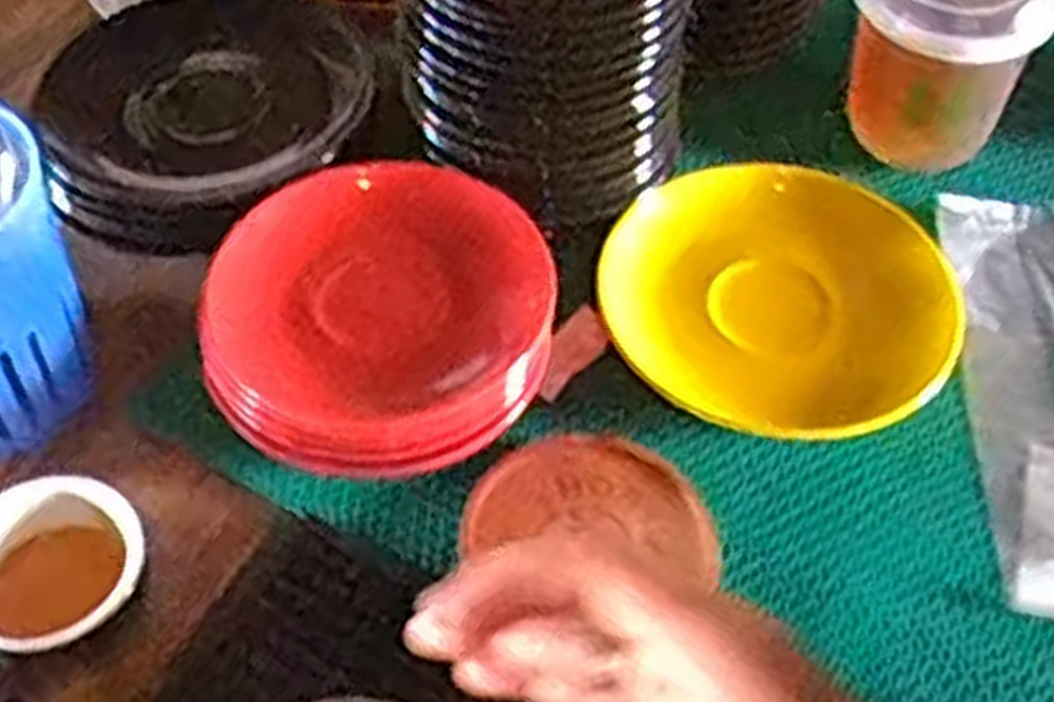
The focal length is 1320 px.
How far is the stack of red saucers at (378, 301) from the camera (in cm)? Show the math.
Endpoints: (196, 319), (554, 319)
Real size ≈ 14.4 cm
Size in pixels = 554 − 196 = 358 px
Distance from the camera = focal length × real size ÷ size in pixels = 1320 × 14.4 ÷ 358 = 53.1 cm
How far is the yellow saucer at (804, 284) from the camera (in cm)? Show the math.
Endpoints: (595, 300), (964, 300)
Real size ≈ 15.7 cm
Size in pixels = 964 − 595 = 369 px
Distance from the camera = focal length × real size ÷ size in pixels = 1320 × 15.7 ÷ 369 = 56.2 cm
